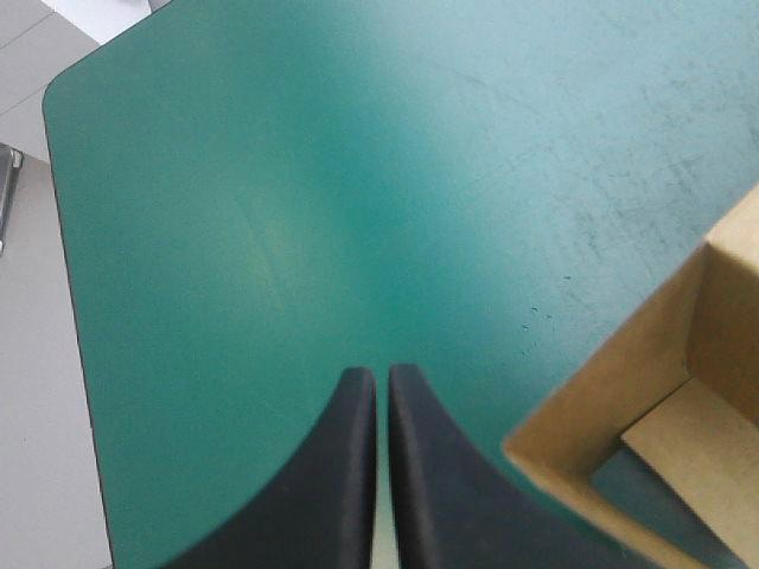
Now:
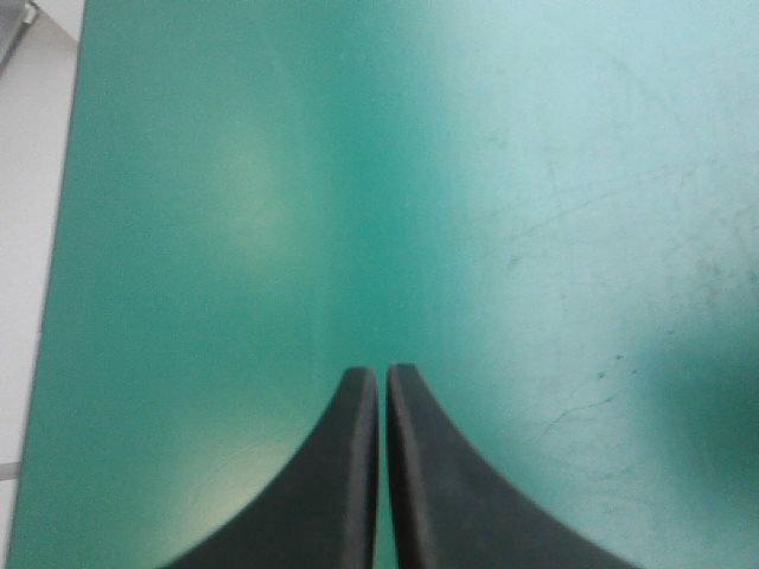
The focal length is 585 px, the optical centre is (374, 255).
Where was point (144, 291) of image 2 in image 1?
[164, 371]
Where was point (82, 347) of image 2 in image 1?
[129, 431]
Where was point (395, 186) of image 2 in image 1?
[333, 228]
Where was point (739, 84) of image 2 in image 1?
[570, 66]
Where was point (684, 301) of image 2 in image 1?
[572, 250]
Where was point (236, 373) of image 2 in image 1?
[251, 414]
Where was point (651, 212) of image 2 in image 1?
[530, 188]
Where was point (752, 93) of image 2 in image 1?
[581, 70]
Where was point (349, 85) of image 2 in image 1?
[276, 159]
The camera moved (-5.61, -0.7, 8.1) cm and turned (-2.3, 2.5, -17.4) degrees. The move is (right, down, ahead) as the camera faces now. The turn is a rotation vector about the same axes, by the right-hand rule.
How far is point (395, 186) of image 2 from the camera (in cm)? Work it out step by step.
In image 1: (333, 228)
Lens distortion: small
With the camera's turn undone = (333, 228) rotated by (2.3, -2.5, 17.4) degrees = (321, 190)
Disparity in x = 321 - 395 = -74 px
Pixels from centre = 321 - 374 = -53 px
Depth = (focal length × move right - pixels from centre × move ahead) / disparity = (585 × (-5.61) - (-53) × 8.1) / (-74) = (-3281.85 - (-429.3)) / (-74) = -2852.55 / (-74) = 38.5 cm
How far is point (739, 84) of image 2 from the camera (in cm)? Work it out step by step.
In image 1: (570, 66)
Lens distortion: small
With the camera's turn undone = (570, 66) rotated by (2.3, -2.5, 17.4) degrees = (595, 107)
Disparity in x = 595 - 739 = -144 px
Pixels from centre = 595 - 374 = 221 px
Depth = (focal length × move right - pixels from centre × move ahead) / disparity = (585 × (-5.61) - 221 × 8.1) / (-144) = (-3281.85 - 1790.1) / (-144) = -5071.95 / (-144) = 35.2 cm
